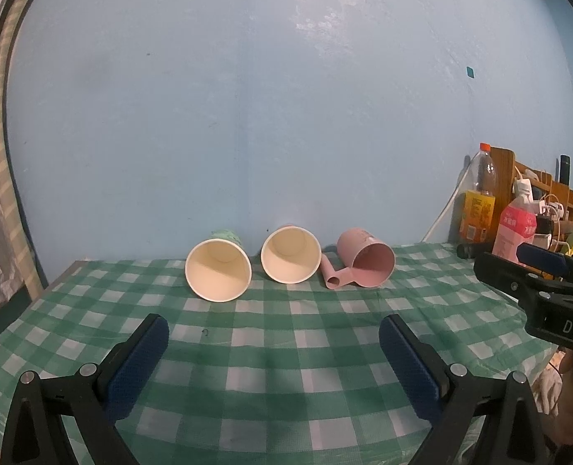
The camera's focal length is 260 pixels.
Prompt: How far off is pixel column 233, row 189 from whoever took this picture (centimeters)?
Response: 43.0 cm or so.

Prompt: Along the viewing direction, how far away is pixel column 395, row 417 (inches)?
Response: 6.2 in.

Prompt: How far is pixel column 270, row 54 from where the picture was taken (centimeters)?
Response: Estimated at 36.5 cm.

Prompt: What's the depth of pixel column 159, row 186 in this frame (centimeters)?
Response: Maybe 40.0 cm.

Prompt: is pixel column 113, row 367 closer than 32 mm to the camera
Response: No

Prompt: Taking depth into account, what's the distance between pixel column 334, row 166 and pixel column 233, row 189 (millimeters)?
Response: It comes to 189 mm.

